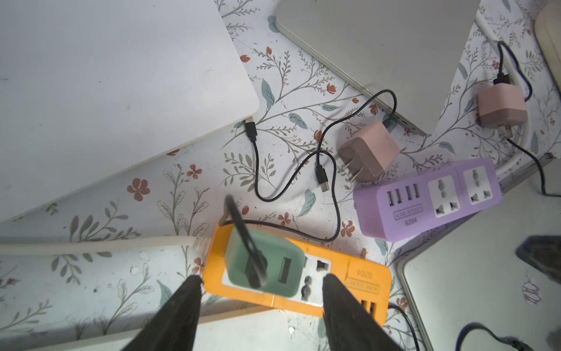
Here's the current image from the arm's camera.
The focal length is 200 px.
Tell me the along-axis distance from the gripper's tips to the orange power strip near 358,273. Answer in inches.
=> 1.9 in
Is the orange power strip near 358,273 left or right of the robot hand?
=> right
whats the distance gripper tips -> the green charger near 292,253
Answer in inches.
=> 0.8 in
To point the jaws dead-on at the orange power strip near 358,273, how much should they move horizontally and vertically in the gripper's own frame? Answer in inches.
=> right: 3.0 in, then down: 2.1 in
